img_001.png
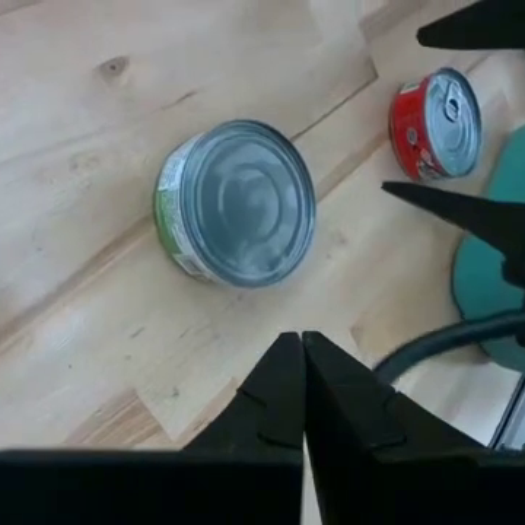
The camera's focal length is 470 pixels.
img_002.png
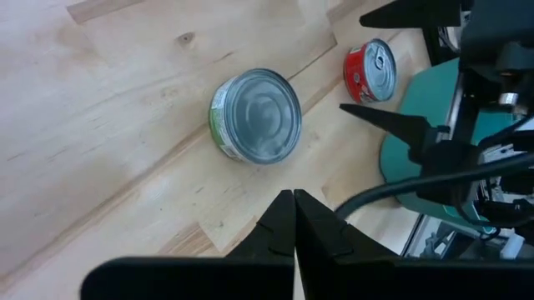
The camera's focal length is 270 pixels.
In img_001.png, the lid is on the right.
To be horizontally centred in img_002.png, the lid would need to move left.
